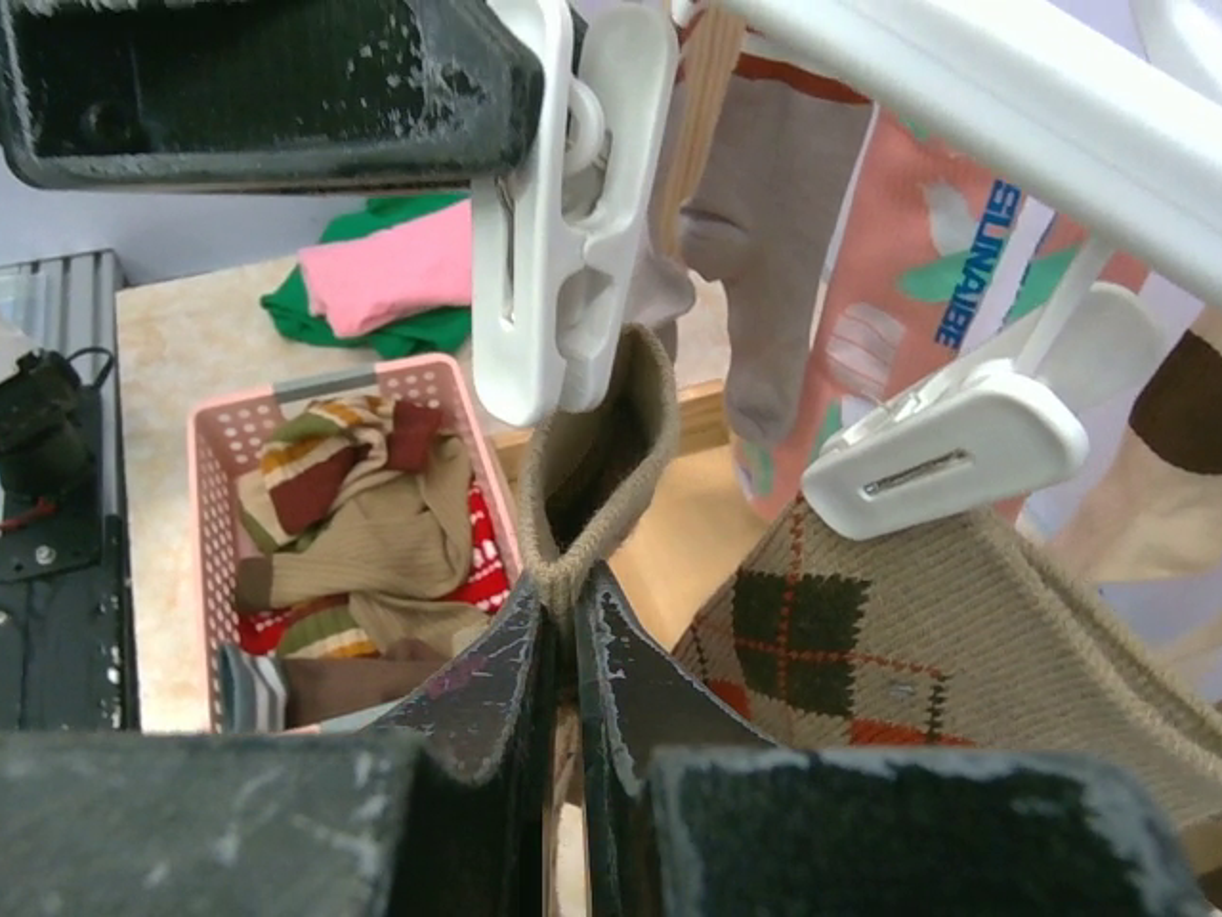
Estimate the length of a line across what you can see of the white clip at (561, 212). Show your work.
Actual size ≈ 2.3 cm
Opposite edges: (472, 204), (643, 221)
Size in the image = √((643 − 472)² + (221 − 204)²) = 172 px
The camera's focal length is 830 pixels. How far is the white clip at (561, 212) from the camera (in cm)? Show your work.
Depth = focal length × actual size ÷ size in the image = 830 × 2.3 ÷ 172 = 11.1 cm
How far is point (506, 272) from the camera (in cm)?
10.9
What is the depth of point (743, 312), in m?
0.502
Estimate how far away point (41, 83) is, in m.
0.117
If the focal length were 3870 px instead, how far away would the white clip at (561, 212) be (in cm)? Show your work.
Depth = focal length × actual size ÷ size in the image = 3870 × 2.3 ÷ 172 = 51.8 cm
